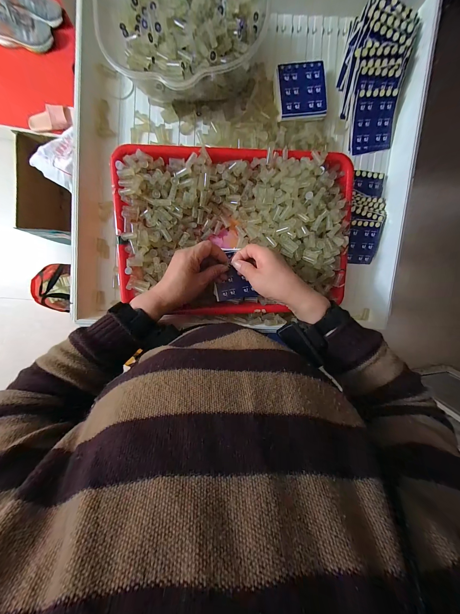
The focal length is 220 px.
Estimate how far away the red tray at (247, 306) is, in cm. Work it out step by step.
Edges: (114, 223), (349, 223)
Actual size ≈ 39.2 cm
Apparent size = 349 - 114 = 235 px
Distance from the camera = focal length · actual size / apparent size = 220 · 39.2 / 235 = 36.7 cm
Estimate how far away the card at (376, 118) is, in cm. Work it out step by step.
Edges: (377, 89), (368, 153)
Actual size ≈ 11.7 cm
Apparent size = √((377 - 368)² + (153 - 89)²) = 65 px
Distance from the camera = focal length · actual size / apparent size = 220 · 11.7 / 65 = 39.6 cm
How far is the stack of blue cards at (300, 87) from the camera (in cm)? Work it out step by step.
Edges: (302, 61), (302, 119)
Actual size ≈ 9.8 cm
Apparent size = 119 - 61 = 58 px
Distance from the camera = focal length · actual size / apparent size = 220 · 9.8 / 58 = 37.2 cm
